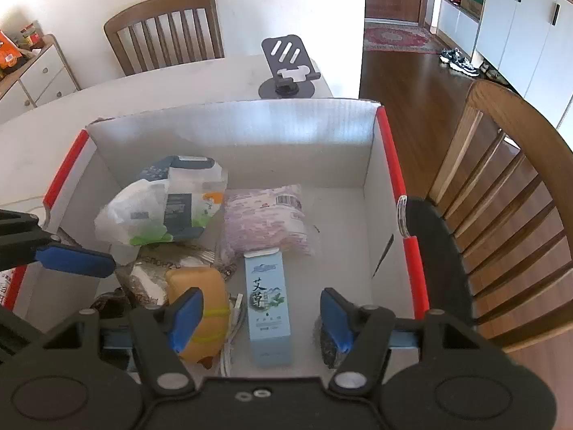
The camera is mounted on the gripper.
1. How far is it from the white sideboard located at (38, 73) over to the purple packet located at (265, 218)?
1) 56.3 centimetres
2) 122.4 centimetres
2)
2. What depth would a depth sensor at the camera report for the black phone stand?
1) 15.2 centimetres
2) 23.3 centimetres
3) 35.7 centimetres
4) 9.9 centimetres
3)
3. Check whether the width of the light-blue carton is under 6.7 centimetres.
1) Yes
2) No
1)
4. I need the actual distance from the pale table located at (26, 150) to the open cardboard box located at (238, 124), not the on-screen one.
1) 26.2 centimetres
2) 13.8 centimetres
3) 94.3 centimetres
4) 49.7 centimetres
4)
